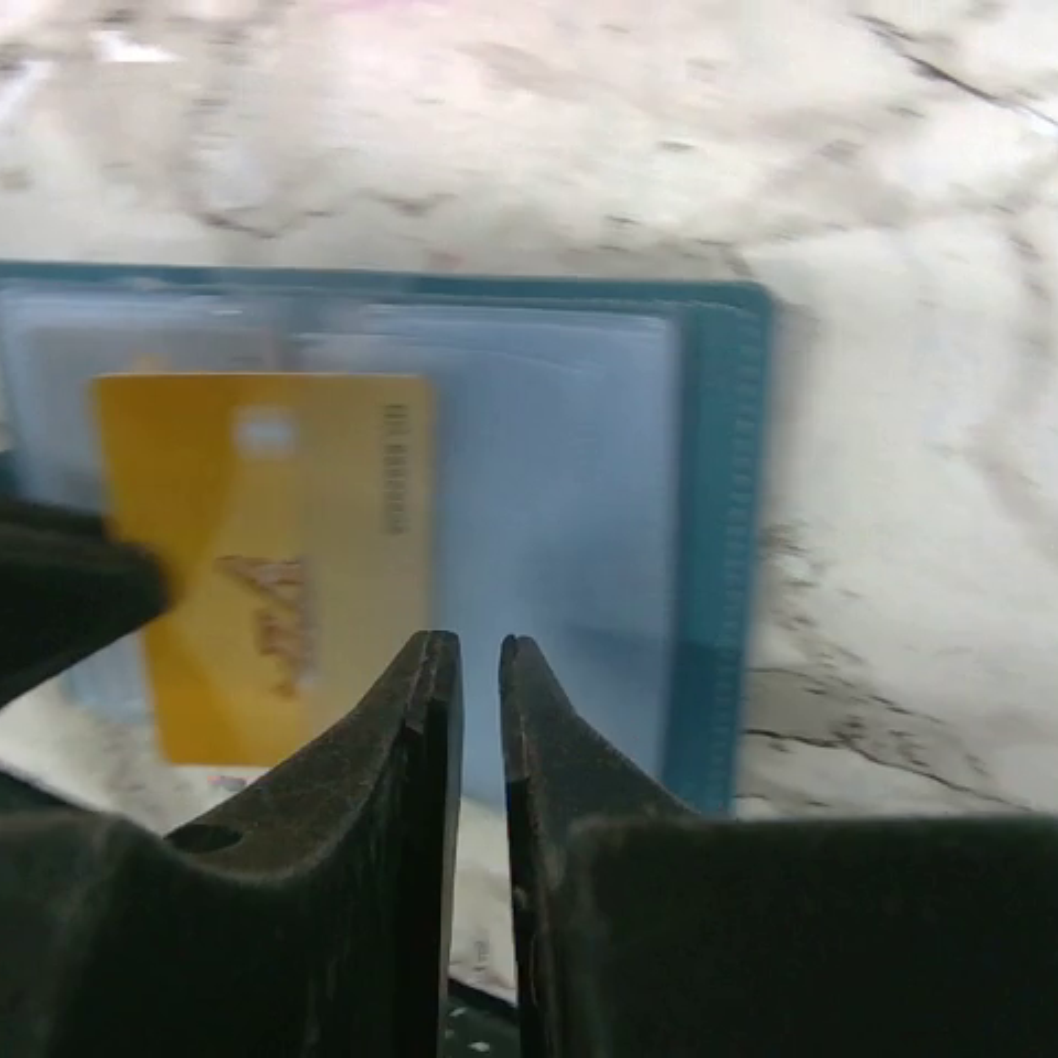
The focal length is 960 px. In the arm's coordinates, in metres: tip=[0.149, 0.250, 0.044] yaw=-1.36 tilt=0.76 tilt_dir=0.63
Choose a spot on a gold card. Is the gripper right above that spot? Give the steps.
Gold card: at (270, 468)
Going straight down, the gripper lands at: (528, 619)
Error right in the image ≈ -0.038 m
Error up in the image ≈ 0.028 m
Image right, in the arm's axes = (cos(yaw), sin(yaw)) = (cos(-1.36), sin(-1.36)) = (0.209, -0.978)
Image up, in the arm's axes = (-sin(yaw), cos(yaw)) = (0.978, 0.209)
Move = error right · image right + error up · image up = -0.038 · (0.209, -0.978) + 0.028 · (0.978, 0.209) = (0.019, 0.043) m
New position = tip + move = (0.149, 0.250) + (0.019, 0.043) = (0.168, 0.293) m
Distance to move = √(0.019² + 0.043²) = 0.047 m
Lined up (within 0.02 m)? 0.047 ≥ 0.02, so no
